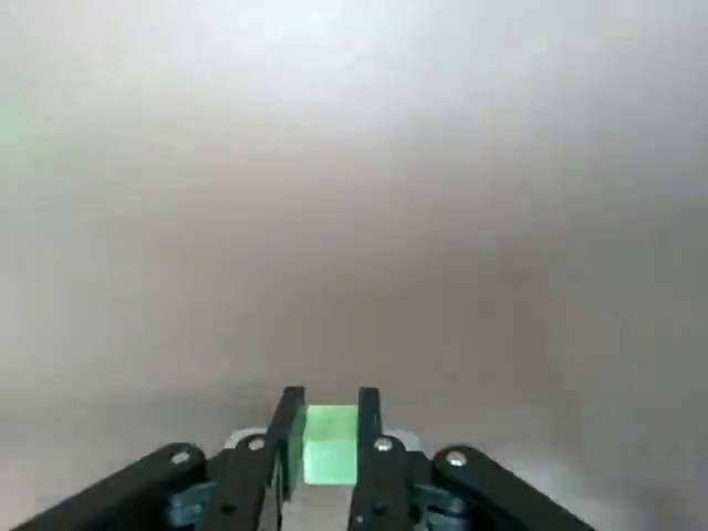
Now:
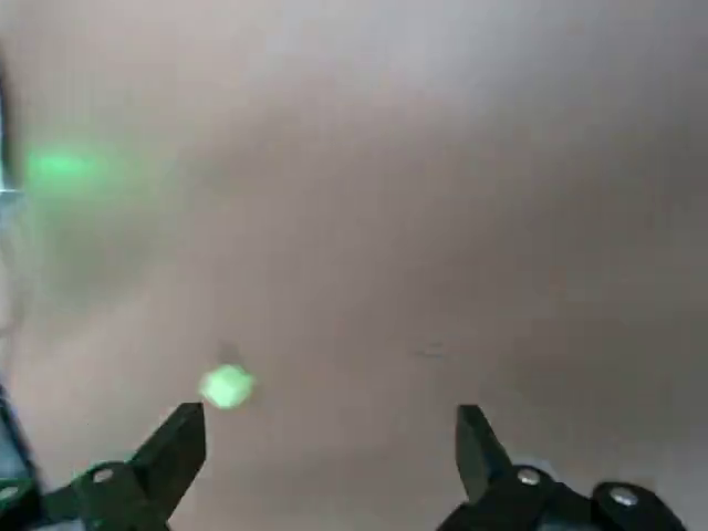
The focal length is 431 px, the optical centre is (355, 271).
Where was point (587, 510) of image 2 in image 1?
on the gripper
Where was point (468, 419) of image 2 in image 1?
on the gripper
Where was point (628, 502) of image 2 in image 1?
on the gripper
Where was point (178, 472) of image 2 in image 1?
on the gripper
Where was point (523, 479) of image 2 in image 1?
on the gripper
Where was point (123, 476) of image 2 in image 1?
on the gripper
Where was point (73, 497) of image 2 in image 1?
on the gripper
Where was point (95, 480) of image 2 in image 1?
on the gripper
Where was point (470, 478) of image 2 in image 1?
on the gripper
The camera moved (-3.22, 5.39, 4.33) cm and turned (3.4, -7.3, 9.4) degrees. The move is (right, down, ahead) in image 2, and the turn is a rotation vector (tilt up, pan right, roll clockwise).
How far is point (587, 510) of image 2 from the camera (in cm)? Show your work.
Same point in image 1: it moves with the camera, so can't triangulate
Depth by eye ≈ 9.1 cm
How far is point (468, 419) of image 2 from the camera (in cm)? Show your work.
Same point in image 1: it moves with the camera, so can't triangulate
Depth by eye ≈ 12.4 cm
